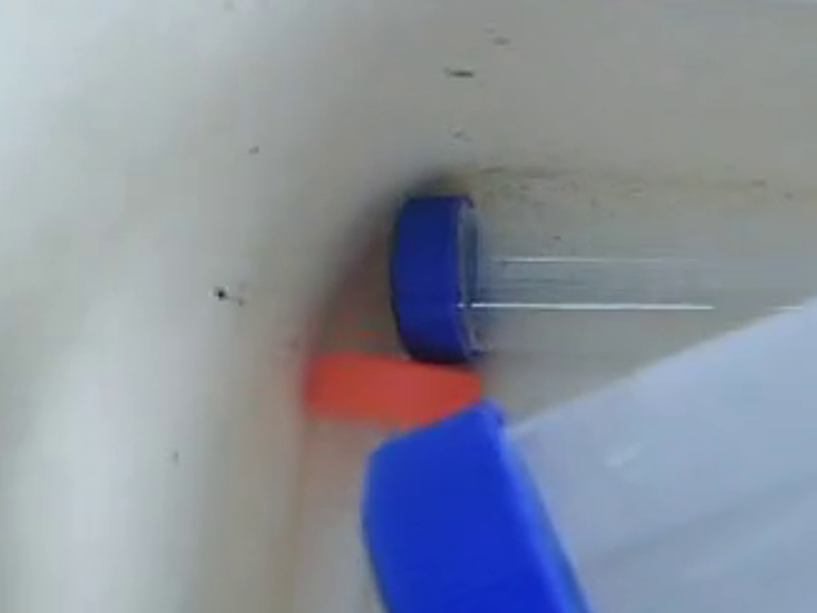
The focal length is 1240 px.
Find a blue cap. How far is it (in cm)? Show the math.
Location: (436, 227)
Opposite edges: (433, 197), (433, 360)
Span in pixels = 360 - 197 = 163 px
Actual span: about 3.3 cm
Distance from the camera = focal length * actual span / span in pixels = 1240 * 3.3 / 163 = 25.1 cm
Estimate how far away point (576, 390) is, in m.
0.262
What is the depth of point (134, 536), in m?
0.203
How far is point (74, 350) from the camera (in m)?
0.178
